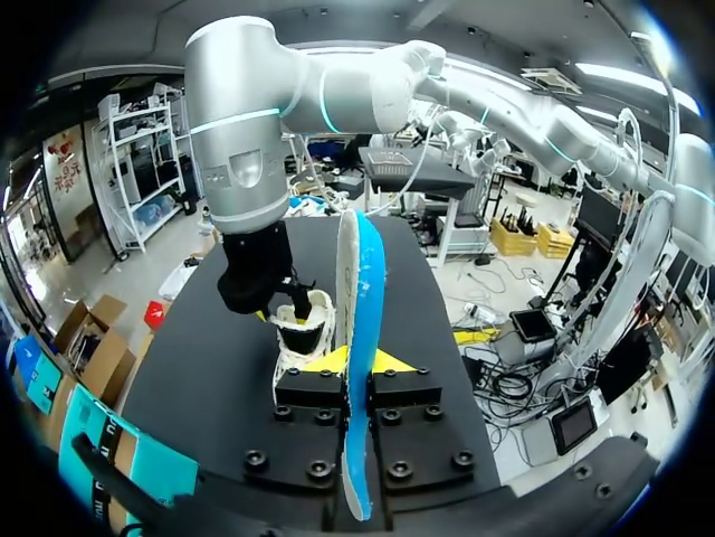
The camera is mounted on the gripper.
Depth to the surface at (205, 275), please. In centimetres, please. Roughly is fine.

58 centimetres.

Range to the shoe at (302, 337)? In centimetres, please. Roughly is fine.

34 centimetres.

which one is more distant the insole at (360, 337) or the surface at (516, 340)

The surface at (516, 340).

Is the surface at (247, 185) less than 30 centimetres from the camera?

Yes.

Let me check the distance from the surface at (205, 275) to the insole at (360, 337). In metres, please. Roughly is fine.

0.66 metres.

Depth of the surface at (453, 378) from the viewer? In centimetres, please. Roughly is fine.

36 centimetres.

